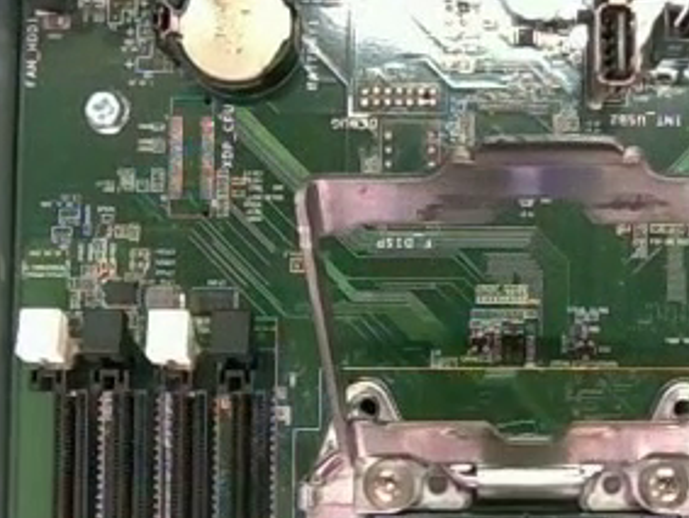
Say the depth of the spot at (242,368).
16.6 cm

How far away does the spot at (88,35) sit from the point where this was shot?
18.2 cm

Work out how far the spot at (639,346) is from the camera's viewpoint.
16.4 cm

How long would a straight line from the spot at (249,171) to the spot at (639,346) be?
7.6 cm

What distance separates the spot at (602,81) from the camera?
15.7 cm

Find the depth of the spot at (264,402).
17.1 cm

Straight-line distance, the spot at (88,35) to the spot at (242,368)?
6.7 cm

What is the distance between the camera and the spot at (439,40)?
17.4 cm

